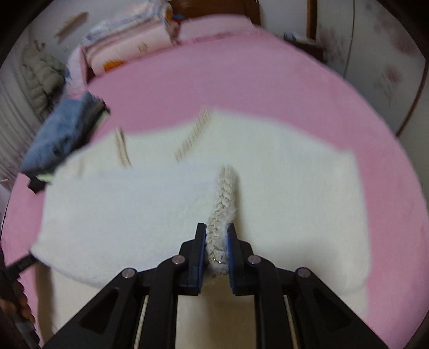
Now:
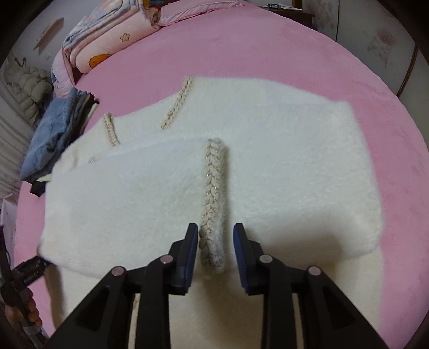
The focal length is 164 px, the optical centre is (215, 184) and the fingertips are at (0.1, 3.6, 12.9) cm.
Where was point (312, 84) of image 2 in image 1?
[320, 129]
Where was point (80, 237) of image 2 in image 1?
[80, 243]
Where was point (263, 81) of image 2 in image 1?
[276, 123]
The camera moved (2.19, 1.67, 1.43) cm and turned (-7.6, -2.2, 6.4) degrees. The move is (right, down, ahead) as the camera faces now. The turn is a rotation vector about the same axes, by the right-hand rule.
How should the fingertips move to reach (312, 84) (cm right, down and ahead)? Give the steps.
In image 1: (320, 129)
Lens distortion: too large to triangulate
Depth ≈ 19.5 cm
Right of the camera ≈ 15.9 cm
Down from the camera ≈ -16.3 cm
From the fingertips = (right, down, depth) - fingertips = (15.9, -16.3, 19.5) - (0.1, 3.6, 12.9) = (15.8, -19.9, 6.6) cm
If I closed now, would that point be between the fingertips? no
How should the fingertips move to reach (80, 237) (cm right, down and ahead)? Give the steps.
In image 1: (80, 243)
Lens distortion: too large to triangulate
Depth ≈ 17.4 cm
Right of the camera ≈ -20.2 cm
Down from the camera ≈ 7.9 cm
From the fingertips = (right, down, depth) - fingertips = (-20.2, 7.9, 17.4) - (0.1, 3.6, 12.9) = (-20.3, 4.3, 4.5) cm
If I closed now, would that point be between the fingertips? no
